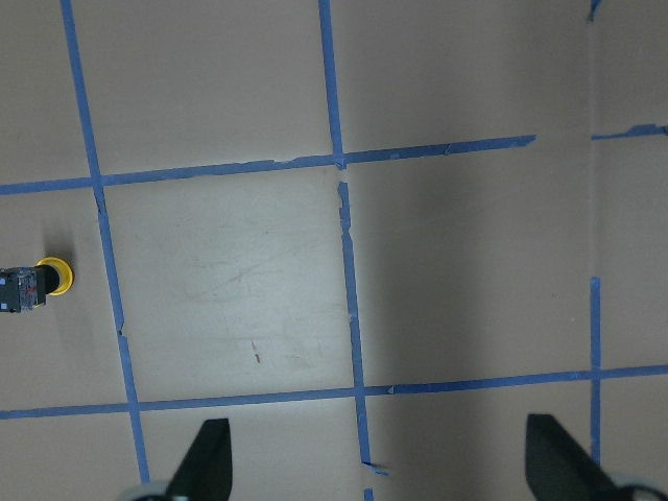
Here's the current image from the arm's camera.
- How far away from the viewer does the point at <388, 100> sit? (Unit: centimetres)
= 45.5
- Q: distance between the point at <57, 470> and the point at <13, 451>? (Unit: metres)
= 0.053
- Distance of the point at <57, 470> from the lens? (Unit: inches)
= 20.9
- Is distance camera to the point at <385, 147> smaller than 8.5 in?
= No.
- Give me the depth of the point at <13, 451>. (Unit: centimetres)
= 52.8
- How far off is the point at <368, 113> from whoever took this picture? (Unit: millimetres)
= 458
